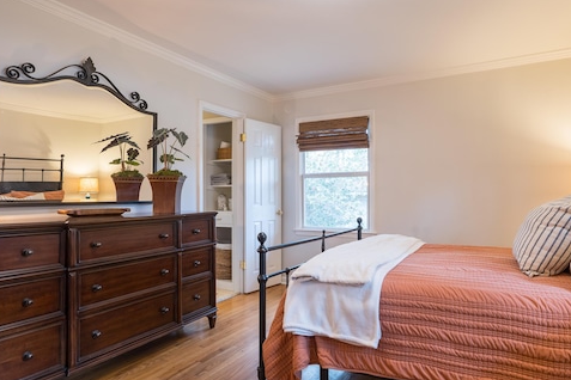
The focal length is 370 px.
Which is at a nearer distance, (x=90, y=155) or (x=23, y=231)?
(x=23, y=231)

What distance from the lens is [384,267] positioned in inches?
74.9

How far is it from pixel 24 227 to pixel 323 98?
3.32 m

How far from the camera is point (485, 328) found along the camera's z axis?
1.48 metres

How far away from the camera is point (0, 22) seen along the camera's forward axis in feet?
7.62

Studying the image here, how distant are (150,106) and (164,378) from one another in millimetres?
2086

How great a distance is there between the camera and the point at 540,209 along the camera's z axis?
203 centimetres

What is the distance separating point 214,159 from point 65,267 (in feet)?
8.84

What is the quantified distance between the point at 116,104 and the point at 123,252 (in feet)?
3.88

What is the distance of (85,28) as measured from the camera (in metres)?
2.74

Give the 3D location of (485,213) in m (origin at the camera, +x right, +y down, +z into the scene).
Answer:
(1.98, 0.23, 3.53)

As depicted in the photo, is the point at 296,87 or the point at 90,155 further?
the point at 296,87

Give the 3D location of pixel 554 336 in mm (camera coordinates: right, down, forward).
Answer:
(1029, 560, 1344)

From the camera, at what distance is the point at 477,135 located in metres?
3.59

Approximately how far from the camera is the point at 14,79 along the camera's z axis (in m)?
2.35

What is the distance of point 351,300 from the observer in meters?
1.73

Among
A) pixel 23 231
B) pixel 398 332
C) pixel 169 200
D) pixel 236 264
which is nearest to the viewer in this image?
pixel 398 332

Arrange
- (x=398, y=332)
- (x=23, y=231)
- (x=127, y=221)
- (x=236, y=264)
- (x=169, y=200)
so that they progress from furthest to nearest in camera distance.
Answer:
(x=236, y=264), (x=169, y=200), (x=127, y=221), (x=23, y=231), (x=398, y=332)

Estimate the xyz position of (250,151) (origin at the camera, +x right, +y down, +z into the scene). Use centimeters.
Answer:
(-38, -43, 420)

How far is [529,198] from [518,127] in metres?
0.69

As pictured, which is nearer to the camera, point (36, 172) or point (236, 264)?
point (36, 172)

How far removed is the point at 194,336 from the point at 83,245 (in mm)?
1221

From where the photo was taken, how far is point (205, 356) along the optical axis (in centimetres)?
260
